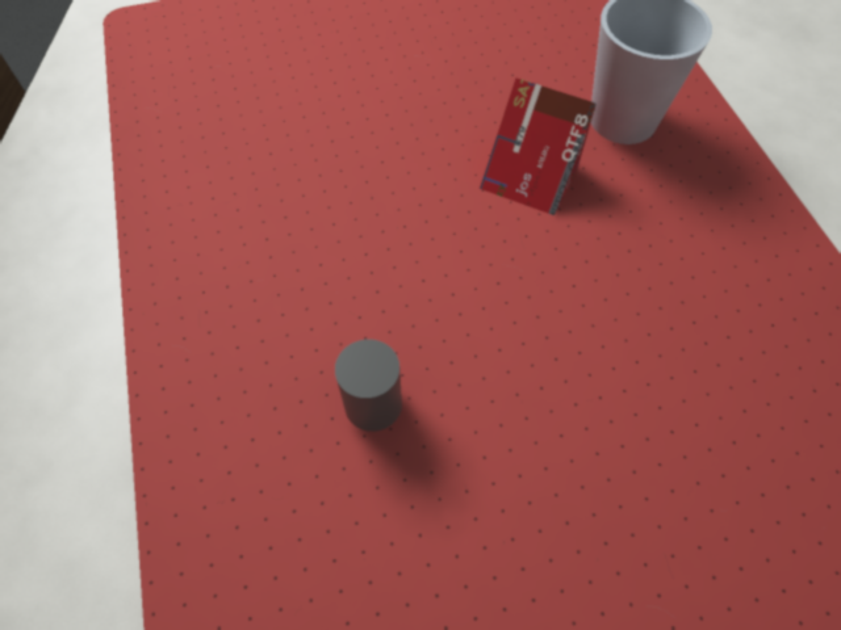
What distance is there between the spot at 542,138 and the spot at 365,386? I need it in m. 0.202
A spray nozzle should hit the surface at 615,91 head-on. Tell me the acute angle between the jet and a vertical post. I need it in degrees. 83
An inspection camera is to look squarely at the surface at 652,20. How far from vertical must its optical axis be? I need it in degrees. 82
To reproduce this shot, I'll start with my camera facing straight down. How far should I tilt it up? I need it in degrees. 30
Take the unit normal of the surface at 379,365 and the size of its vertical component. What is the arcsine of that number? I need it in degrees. 90
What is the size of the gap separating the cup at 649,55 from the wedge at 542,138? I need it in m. 0.027
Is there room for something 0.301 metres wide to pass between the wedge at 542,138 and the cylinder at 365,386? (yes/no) No.
